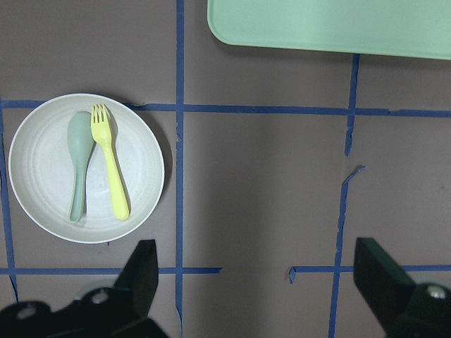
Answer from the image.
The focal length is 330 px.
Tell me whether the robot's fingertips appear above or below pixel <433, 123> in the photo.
Below.
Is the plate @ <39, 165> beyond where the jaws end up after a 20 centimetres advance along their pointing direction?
Yes.
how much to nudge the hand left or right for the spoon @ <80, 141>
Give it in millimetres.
Left by 214 millimetres.
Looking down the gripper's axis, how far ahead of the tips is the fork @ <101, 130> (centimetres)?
27.3 centimetres.
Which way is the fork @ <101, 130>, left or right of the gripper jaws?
Left.
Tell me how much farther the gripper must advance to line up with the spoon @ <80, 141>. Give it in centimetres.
27.4 centimetres.
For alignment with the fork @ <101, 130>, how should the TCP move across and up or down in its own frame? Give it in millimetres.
Left by 185 millimetres, up by 31 millimetres.
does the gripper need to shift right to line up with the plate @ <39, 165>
No.
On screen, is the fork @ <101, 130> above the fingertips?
Yes.
